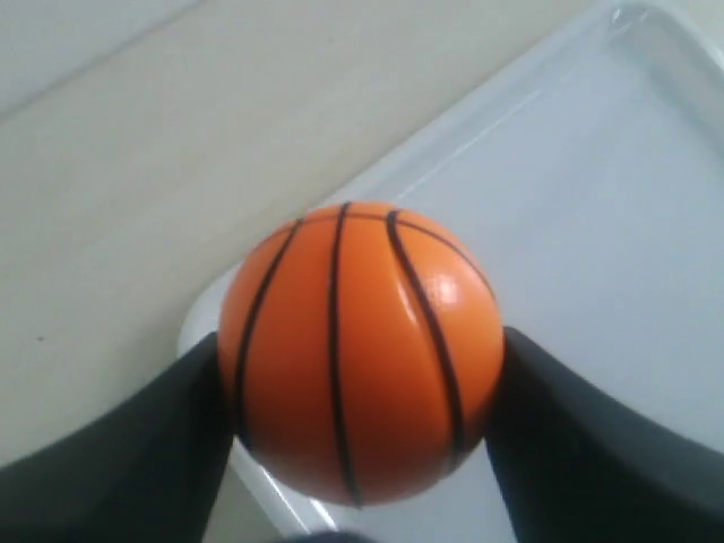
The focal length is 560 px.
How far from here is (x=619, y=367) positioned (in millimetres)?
224

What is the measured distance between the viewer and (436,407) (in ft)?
0.313

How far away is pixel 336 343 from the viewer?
0.094 metres

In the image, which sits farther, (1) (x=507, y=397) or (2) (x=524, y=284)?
(2) (x=524, y=284)

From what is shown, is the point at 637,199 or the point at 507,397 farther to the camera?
the point at 637,199

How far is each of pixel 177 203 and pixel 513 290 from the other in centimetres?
13.9

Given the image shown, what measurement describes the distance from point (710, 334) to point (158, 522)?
23.3 cm

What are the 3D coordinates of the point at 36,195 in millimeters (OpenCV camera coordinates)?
(-124, -20, 215)

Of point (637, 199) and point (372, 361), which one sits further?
point (637, 199)

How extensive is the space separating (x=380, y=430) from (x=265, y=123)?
6.59 inches

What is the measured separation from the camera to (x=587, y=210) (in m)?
0.240

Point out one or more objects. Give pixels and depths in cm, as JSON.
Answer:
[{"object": "ball", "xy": [360, 347], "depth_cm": 9.4}]

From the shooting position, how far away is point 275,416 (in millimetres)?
98

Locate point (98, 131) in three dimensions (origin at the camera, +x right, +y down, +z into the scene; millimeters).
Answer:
(-104, -46, 225)

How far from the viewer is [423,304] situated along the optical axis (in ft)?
0.314

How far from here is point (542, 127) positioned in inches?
9.77

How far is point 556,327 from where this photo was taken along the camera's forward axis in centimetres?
22.5

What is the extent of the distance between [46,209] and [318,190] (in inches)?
4.08
